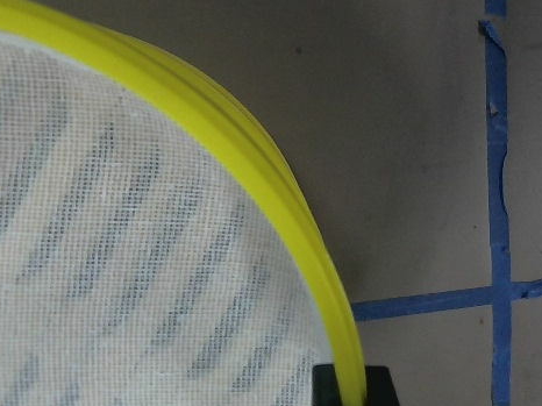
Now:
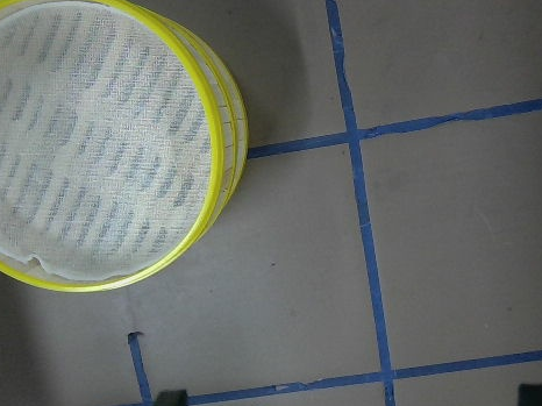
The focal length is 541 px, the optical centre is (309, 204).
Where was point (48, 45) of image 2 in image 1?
out of view
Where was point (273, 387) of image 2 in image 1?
out of view
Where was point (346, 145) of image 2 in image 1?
[487, 309]
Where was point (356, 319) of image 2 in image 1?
out of view
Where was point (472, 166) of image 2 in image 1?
out of view
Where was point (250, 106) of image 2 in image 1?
[322, 233]
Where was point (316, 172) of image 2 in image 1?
[430, 353]
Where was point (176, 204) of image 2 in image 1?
out of view
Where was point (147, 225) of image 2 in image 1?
out of view
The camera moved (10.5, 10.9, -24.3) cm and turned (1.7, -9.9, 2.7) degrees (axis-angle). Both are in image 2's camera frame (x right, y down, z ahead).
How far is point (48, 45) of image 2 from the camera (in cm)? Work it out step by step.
Match in image 1: out of view, so can't triangulate
Depth by eye: about 40.0 cm
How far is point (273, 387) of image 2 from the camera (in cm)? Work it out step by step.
Match in image 1: out of view, so can't triangulate
Depth by eye: about 54.1 cm
